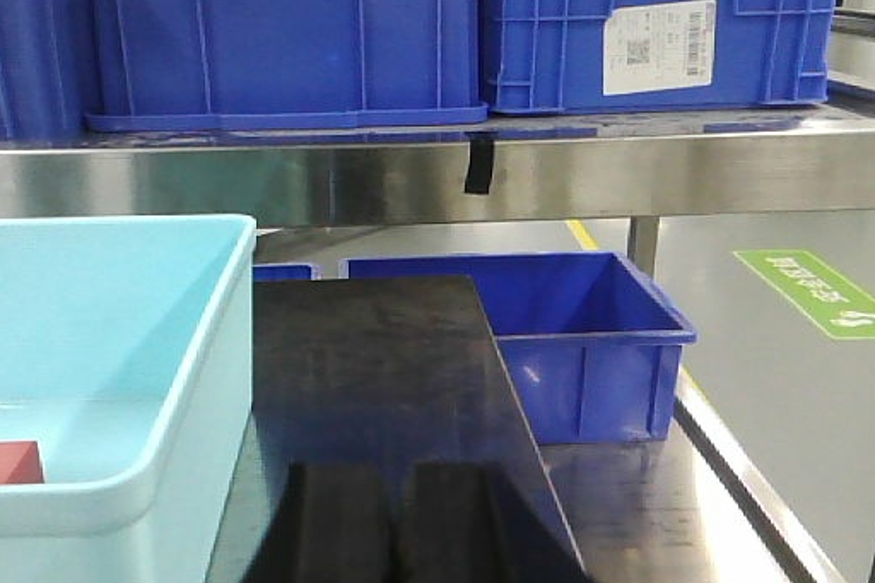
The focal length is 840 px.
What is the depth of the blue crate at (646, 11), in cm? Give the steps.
Actual span: about 30.6 cm
Edge pixels: (482, 11), (831, 11)
Apparent span = 831 - 482 = 349 px
Distance = focal length * actual span / apparent span = 840 * 30.6 / 349 = 73.7 cm
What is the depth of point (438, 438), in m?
0.431
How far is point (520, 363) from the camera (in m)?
1.173
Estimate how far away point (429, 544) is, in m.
0.095
